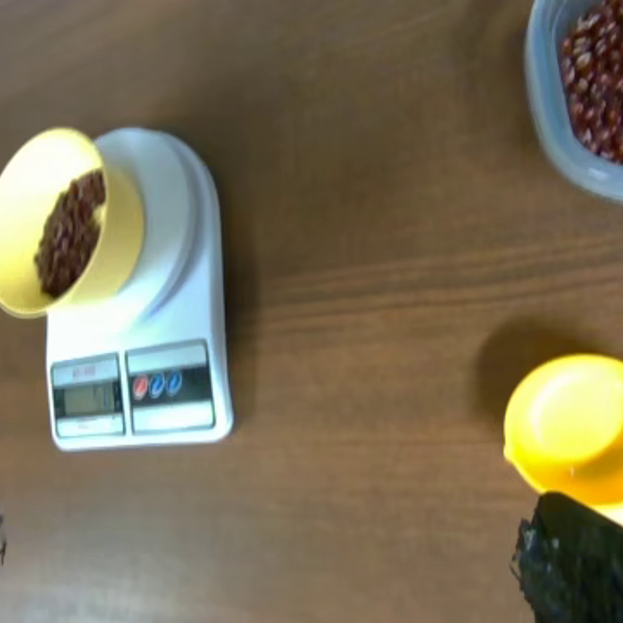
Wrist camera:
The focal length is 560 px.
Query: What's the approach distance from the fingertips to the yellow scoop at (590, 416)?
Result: 0.14 m
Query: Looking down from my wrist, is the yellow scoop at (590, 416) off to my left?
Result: No
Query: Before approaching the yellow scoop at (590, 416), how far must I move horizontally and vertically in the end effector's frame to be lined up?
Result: Right 0.14 m, down 0.08 m
